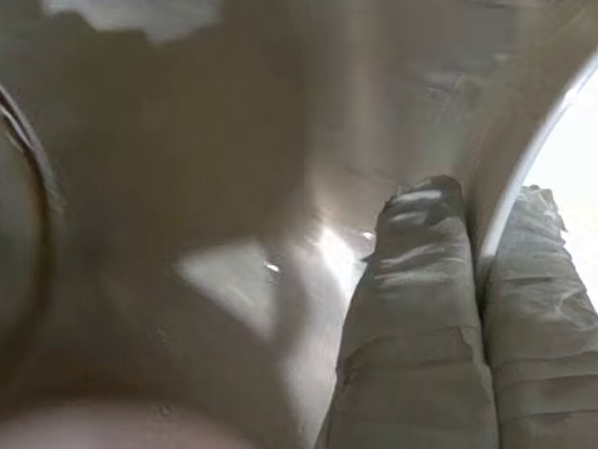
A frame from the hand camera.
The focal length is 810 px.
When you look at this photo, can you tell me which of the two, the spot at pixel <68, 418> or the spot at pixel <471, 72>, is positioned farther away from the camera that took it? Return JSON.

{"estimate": "spot at pixel <471, 72>"}

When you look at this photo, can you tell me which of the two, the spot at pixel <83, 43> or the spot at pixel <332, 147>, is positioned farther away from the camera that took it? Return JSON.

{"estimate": "spot at pixel <332, 147>"}

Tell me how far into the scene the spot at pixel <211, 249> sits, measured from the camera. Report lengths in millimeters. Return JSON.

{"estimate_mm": 271}

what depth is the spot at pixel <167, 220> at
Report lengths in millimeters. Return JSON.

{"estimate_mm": 264}

